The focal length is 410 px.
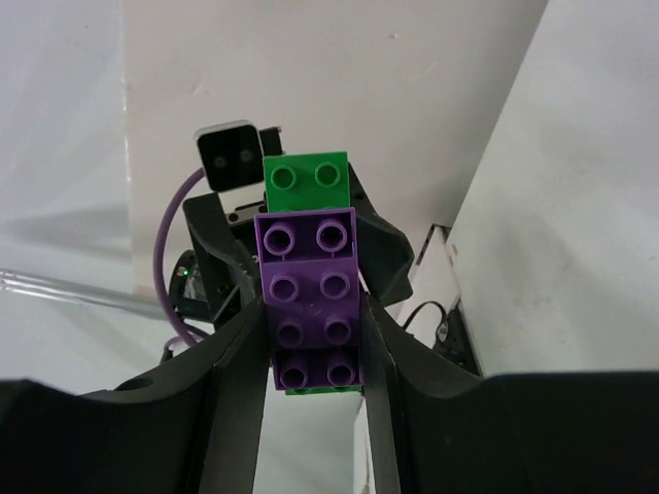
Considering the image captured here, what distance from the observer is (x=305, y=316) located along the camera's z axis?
13.8cm

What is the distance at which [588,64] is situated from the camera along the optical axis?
37.3cm

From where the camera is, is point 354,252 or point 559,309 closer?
point 354,252

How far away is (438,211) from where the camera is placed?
0.717 metres

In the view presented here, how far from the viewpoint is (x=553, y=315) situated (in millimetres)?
347

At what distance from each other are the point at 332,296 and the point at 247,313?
1.10 inches

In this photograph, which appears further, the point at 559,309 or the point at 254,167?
the point at 559,309

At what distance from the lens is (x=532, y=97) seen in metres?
0.465

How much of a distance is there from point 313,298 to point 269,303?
0.015 metres

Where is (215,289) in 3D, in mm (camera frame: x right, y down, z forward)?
(-68, 23, 238)

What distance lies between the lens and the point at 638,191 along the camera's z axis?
0.283 metres

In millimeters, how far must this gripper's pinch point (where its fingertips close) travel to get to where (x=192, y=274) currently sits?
194

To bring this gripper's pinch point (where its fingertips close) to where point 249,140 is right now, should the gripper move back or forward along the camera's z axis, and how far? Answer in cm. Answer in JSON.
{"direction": "forward", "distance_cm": 13.4}

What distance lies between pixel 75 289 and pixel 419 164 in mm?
690

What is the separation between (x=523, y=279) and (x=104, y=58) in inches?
27.47

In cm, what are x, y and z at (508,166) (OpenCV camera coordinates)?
(21.6, -10.2, 49.4)

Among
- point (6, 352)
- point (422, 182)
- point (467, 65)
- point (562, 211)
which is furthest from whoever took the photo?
point (6, 352)

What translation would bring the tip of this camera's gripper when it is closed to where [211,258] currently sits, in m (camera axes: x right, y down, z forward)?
(-0.065, -0.014, 0.090)

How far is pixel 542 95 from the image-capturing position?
0.447m

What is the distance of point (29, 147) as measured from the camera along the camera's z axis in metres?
0.732

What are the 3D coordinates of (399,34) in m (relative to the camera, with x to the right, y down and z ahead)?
(0.095, -0.303, 0.568)

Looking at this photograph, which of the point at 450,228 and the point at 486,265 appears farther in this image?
the point at 450,228

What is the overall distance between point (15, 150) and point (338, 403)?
0.868 m

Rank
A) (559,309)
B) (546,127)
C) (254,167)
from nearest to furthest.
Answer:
(254,167), (559,309), (546,127)

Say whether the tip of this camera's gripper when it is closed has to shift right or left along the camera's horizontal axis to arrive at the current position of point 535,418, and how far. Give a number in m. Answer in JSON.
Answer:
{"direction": "right", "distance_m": 0.021}

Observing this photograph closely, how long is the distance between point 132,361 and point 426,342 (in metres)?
0.716

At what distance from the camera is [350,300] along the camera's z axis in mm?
137
